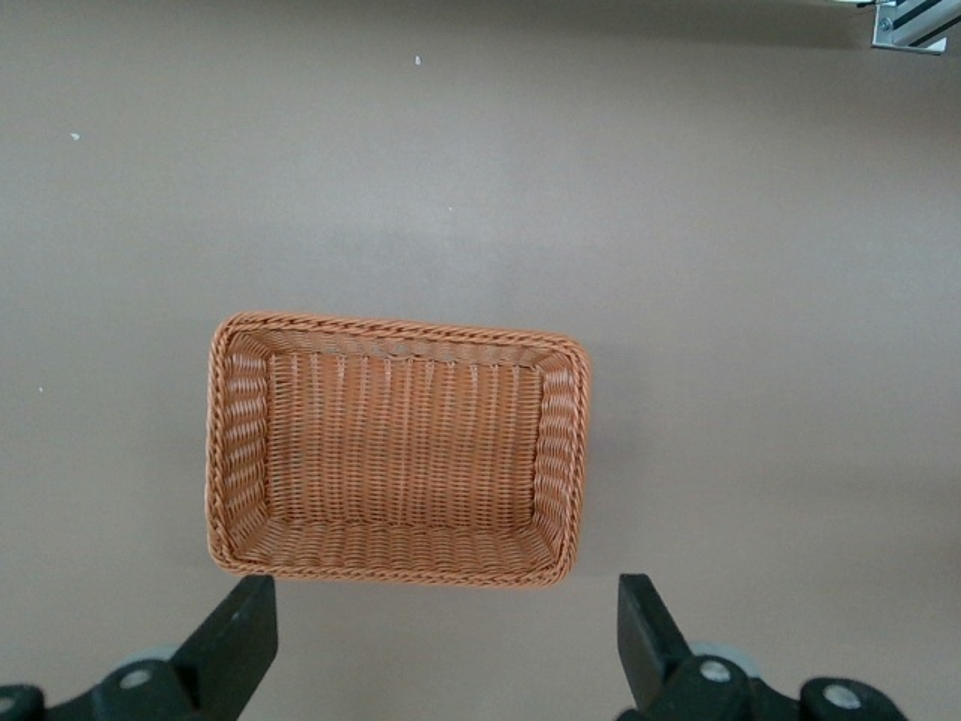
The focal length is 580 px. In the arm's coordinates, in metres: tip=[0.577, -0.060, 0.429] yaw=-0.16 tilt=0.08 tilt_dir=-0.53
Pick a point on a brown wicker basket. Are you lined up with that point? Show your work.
Brown wicker basket: at (382, 449)
Going straight down, the gripper lands at: (445, 379)
Offset right in the picture ≈ -0.066 m
Offset up in the picture ≈ -0.069 m
Picture right, in the arm's axes = (cos(yaw), sin(yaw)) = (cos(-0.16), sin(-0.16)) = (0.987, -0.159)
Picture up, in the arm's axes = (-sin(yaw), cos(yaw)) = (0.159, 0.987)
Move = offset right × picture right + offset up × picture up = -0.066 × (0.987, -0.159) + (-0.069) × (0.159, 0.987) = (-0.076, -0.058) m
New position = tip + move = (0.577, -0.060) + (-0.076, -0.058) = (0.501, -0.118) m
Length of the move = √((-0.076)² + (-0.058)²) = 0.096 m
Lined up (within 0.02 m)? 0.096 ≥ 0.02, so no
